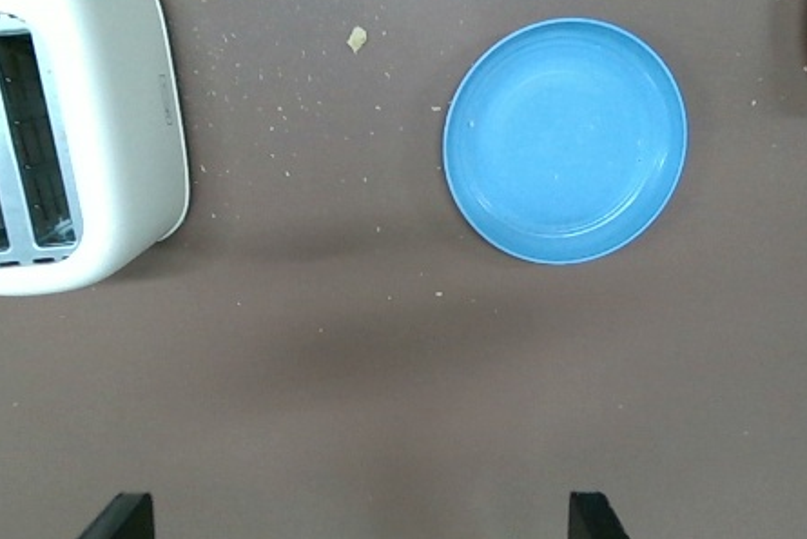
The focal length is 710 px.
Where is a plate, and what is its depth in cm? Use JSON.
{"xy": [566, 135], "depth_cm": 58.2}
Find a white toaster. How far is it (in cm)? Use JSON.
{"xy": [17, 42], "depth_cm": 42.9}
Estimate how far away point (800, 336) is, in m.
0.64
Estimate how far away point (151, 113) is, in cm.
49.5
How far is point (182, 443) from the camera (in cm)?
65.1
